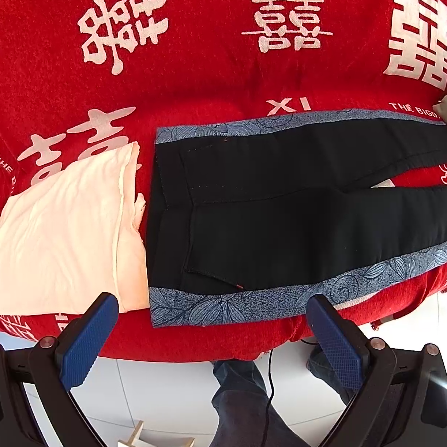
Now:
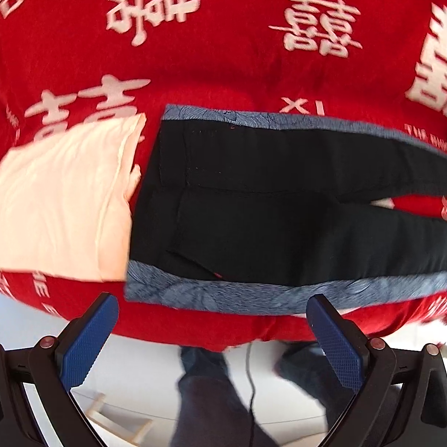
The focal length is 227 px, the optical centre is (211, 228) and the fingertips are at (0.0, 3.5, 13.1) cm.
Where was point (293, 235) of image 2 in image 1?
[304, 234]
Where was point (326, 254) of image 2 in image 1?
[339, 246]
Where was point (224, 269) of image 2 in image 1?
[244, 279]
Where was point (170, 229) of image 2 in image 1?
[184, 250]
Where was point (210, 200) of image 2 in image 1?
[218, 215]
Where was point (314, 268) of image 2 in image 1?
[330, 262]
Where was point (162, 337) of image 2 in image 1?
[192, 356]
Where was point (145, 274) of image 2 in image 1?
[168, 298]
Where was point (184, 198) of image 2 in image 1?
[194, 217]
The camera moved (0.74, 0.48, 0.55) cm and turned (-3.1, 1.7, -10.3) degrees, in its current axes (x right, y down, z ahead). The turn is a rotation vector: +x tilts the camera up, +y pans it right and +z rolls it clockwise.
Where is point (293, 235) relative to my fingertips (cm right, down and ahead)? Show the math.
In image 1: (304, 234)
Lens distortion: small
With the camera's turn undone = (304, 234) rotated by (3.1, -1.7, 10.3) degrees = (295, 237)
Shift in x = 295 - 293 = 2 px, too small to triangulate
Estimated depth: about 29.8 cm
Right of the camera: about 11.4 cm
Down from the camera: about 0.9 cm
Offset = (right, down, depth) - fingertips = (11.4, 0.9, 29.8) - (0.0, 3.5, 13.1) = (11.4, -2.6, 16.7) cm
If I closed now, would that point be between the fingertips? no
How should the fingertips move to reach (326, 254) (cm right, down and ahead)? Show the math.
In image 1: (339, 246)
Lens distortion: too large to triangulate
Estimated depth: about 28.1 cm
Right of the camera: about 15.9 cm
Down from the camera: about 3.5 cm
Offset = (right, down, depth) - fingertips = (15.9, 3.5, 28.1) - (0.0, 3.5, 13.1) = (15.9, 0.0, 15.0) cm
If I closed now, would that point be between the fingertips? no
